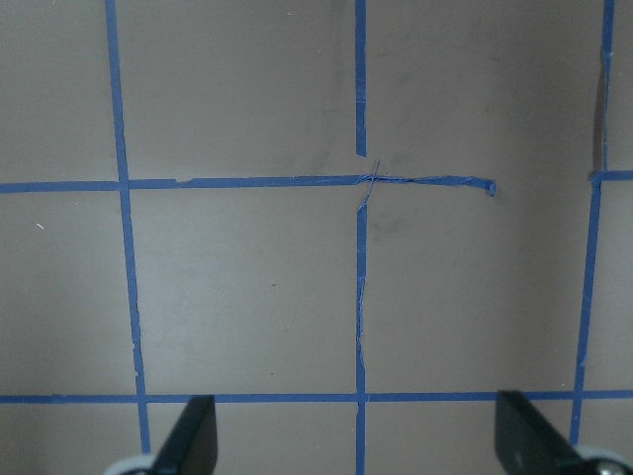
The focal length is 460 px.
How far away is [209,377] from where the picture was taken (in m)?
0.50

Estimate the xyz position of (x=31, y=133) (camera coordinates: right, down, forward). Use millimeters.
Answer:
(-290, -107, 463)

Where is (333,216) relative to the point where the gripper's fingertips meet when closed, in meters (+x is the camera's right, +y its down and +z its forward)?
(0.004, -0.081, 0.310)

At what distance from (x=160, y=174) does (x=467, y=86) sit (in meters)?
0.32

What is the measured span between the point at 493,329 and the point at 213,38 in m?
0.41

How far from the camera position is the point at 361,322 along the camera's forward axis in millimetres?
489

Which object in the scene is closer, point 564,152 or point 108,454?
point 564,152

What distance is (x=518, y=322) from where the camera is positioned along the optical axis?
0.48 metres

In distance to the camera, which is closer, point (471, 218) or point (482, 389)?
point (471, 218)

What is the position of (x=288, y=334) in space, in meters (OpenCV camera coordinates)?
(-0.032, 0.103, 0.493)

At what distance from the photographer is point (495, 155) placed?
457 mm

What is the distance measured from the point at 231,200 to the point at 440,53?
250mm

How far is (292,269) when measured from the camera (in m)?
0.48

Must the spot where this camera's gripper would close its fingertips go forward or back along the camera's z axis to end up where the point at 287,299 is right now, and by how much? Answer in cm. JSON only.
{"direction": "forward", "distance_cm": 32.6}

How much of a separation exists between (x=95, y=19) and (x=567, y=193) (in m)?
0.50

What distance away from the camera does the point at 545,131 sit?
0.45 meters

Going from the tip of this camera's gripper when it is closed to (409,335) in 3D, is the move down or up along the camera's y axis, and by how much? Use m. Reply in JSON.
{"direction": "down", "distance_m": 0.045}

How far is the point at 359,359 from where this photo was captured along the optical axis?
496 mm

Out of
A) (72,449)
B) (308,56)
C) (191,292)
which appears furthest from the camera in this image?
(72,449)

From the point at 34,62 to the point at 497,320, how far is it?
53.9cm

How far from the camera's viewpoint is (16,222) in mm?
479

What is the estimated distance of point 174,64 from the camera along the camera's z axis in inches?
17.69

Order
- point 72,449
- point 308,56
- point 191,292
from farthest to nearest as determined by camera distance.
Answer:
point 72,449 > point 191,292 > point 308,56

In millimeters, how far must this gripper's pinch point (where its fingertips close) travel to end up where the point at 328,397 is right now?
362

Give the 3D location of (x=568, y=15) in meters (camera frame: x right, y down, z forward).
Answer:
(0.238, -0.213, 0.433)

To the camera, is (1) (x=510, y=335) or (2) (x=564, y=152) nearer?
(2) (x=564, y=152)

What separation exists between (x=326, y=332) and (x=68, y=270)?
0.28m
